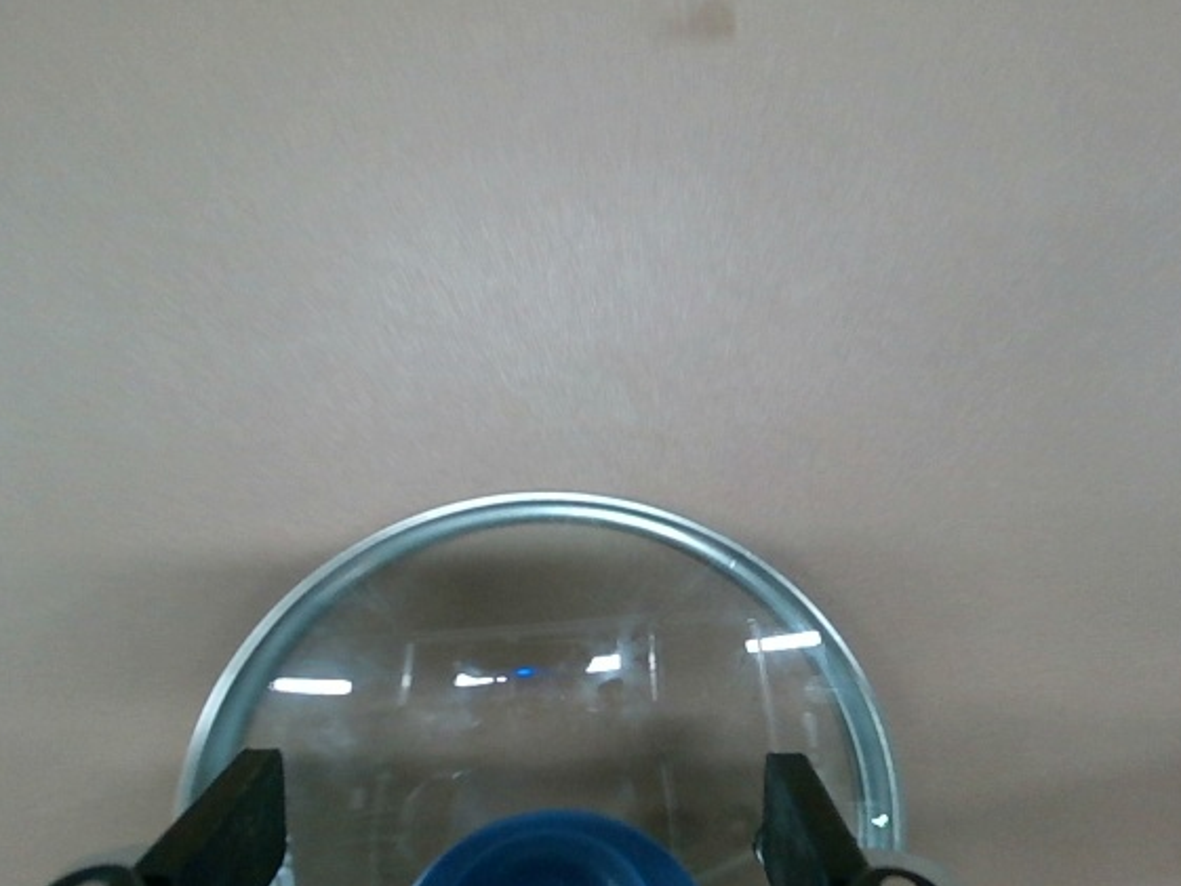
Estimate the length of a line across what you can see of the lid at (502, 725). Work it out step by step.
True size: about 16.1 cm
Edge pixels: (198, 725), (881, 725)
Size in pixels = 881 - 198 = 683 px
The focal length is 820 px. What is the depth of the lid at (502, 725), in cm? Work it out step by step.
Distance = focal length * true size / size in pixels = 820 * 16.1 / 683 = 19.3 cm
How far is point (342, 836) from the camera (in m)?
0.19
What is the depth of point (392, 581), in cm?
19.2
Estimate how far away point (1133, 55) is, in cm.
20.1
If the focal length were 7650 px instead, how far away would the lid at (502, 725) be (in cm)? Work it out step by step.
Distance = focal length * true size / size in pixels = 7650 * 16.1 / 683 = 180.3 cm
